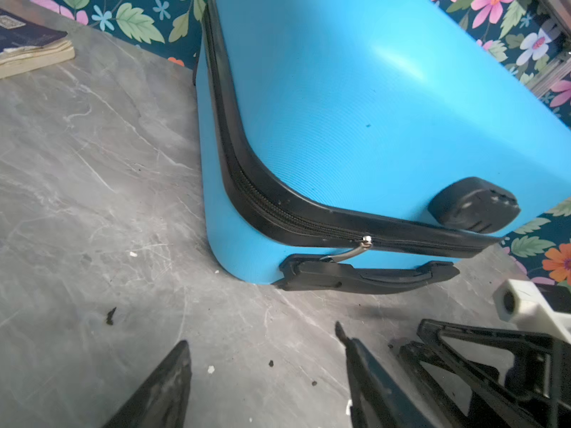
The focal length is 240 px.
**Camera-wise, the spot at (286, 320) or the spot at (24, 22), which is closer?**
spot at (286, 320)

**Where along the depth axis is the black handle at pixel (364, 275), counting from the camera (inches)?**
8.1

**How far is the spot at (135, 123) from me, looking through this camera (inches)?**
11.0

